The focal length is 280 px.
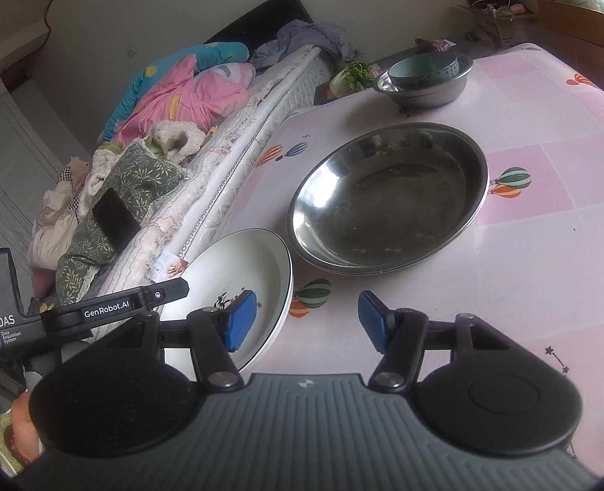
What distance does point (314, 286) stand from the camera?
255 mm

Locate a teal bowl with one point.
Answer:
(423, 70)

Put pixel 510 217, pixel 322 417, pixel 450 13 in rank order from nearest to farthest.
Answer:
pixel 322 417
pixel 510 217
pixel 450 13

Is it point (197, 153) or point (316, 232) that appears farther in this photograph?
point (197, 153)

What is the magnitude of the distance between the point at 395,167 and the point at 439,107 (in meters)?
0.148

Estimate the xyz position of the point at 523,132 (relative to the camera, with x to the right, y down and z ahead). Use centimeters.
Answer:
(24.5, -10.9, 23.4)

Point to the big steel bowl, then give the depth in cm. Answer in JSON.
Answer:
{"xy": [389, 196], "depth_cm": 28.0}

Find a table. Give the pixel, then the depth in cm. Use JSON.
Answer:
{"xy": [529, 264], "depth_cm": 15.6}

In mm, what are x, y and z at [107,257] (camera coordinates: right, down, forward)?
(-430, 61, 501)

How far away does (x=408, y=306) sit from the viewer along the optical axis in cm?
19.4

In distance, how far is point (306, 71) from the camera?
1152 mm

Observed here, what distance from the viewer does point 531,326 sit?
13.0cm

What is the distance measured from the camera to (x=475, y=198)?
0.614 ft

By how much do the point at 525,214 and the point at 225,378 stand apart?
0.240m

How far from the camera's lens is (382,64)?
0.764 metres

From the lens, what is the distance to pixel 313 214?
296mm

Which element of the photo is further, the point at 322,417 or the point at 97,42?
the point at 97,42

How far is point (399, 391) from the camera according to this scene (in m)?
0.052

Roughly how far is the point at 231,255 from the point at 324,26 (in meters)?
1.579

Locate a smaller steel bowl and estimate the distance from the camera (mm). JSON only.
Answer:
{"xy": [427, 93], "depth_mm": 323}

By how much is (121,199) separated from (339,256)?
522mm
